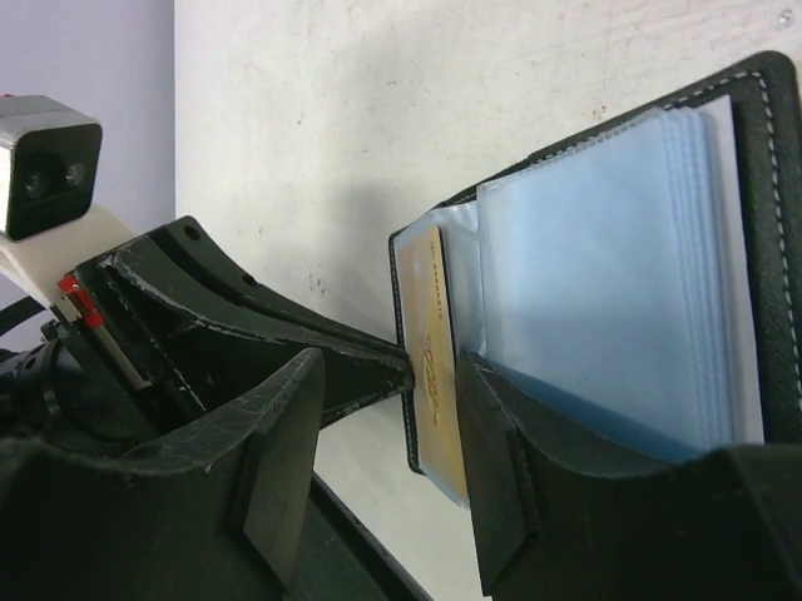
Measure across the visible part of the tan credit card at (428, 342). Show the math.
Real size ≈ 9.0 cm
Opposite edges: (417, 237), (445, 492)
Apparent size = √((445 − 417)² + (492 − 237)²) = 257 px
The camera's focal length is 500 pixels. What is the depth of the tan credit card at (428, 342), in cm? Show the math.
Depth = focal length × real size ÷ apparent size = 500 × 9.0 ÷ 257 = 17.5 cm
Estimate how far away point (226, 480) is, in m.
0.063
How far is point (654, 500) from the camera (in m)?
0.043
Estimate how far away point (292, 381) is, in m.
0.113
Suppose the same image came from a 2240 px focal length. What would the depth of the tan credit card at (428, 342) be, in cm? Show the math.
Depth = focal length × real size ÷ apparent size = 2240 × 9.0 ÷ 257 = 78.4 cm
